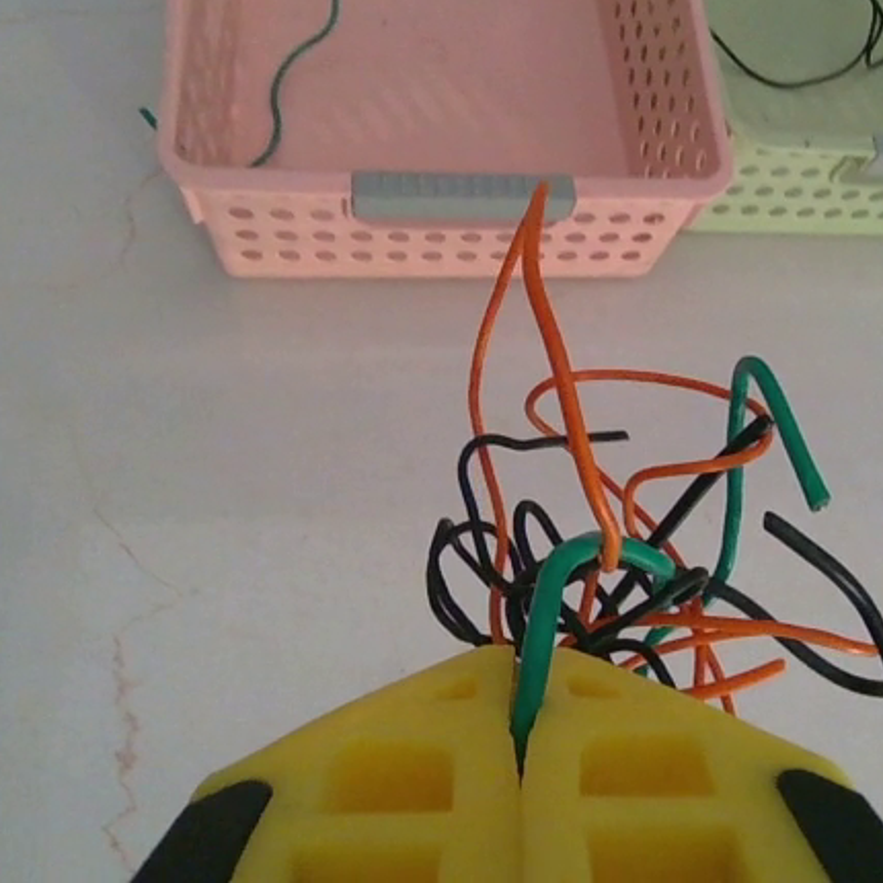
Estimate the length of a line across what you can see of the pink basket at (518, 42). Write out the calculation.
Real size ≈ 21.0 cm
Edges: (167, 87), (717, 87)
Size in the image = 717 − 167 = 550 px
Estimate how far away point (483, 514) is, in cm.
32.3
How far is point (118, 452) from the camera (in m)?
0.309
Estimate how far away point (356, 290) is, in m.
0.355
